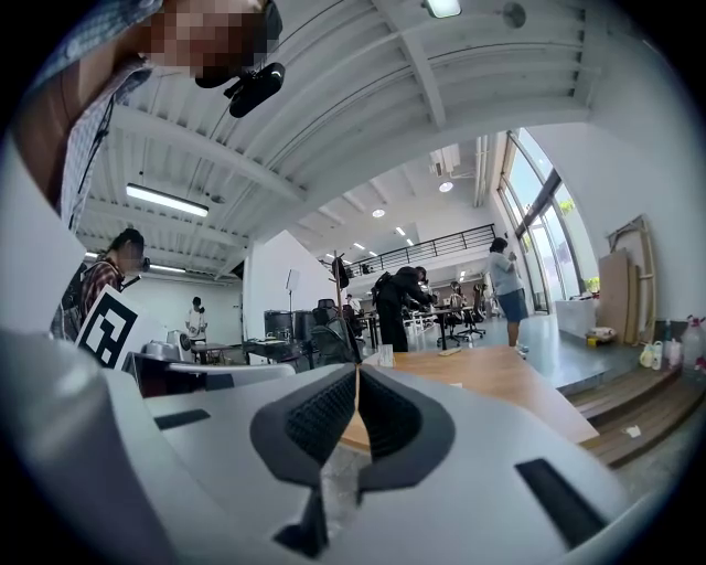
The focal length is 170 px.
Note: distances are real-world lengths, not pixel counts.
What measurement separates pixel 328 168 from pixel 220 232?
99.01 inches

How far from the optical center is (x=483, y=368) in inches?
25.25

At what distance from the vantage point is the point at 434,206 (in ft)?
19.672

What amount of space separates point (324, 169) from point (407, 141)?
1.044m

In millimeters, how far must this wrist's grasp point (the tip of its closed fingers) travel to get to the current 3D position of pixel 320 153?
2213

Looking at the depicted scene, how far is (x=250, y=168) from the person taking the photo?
147.1 centimetres

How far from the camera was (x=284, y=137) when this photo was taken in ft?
4.345

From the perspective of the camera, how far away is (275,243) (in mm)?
3638

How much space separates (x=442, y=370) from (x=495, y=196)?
647.0cm

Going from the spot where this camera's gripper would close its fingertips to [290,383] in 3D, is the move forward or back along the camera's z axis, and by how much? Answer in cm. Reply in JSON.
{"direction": "back", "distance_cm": 3.5}

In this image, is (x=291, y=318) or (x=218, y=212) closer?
(x=218, y=212)

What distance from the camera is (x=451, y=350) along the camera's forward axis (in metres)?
1.045

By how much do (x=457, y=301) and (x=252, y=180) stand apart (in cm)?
312.1

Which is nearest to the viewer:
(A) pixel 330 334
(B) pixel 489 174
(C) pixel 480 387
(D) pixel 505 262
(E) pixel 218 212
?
(C) pixel 480 387

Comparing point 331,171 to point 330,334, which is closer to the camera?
point 330,334

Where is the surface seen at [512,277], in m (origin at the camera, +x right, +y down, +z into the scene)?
(1.848, -0.076, 1.552)

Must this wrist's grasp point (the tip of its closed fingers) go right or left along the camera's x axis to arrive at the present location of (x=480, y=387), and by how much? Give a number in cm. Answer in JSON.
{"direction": "right", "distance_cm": 47.3}

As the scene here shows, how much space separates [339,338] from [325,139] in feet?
6.537

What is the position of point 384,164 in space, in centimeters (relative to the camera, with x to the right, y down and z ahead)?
(30.4, -130.9, 159.3)

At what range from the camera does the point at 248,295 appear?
2.906m

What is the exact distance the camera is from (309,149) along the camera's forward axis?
153.7 centimetres

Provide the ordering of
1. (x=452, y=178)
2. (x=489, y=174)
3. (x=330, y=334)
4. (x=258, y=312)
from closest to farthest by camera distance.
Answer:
(x=330, y=334) → (x=258, y=312) → (x=489, y=174) → (x=452, y=178)

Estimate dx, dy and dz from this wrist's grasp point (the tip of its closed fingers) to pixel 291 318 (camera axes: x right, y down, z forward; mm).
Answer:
(-1340, 663, 3179)

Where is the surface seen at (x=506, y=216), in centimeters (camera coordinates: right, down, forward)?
(485.3, -217.2, 408.3)

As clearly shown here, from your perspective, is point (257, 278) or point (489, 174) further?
point (489, 174)

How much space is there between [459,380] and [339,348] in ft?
2.904

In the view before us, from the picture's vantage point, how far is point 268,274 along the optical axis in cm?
334.8
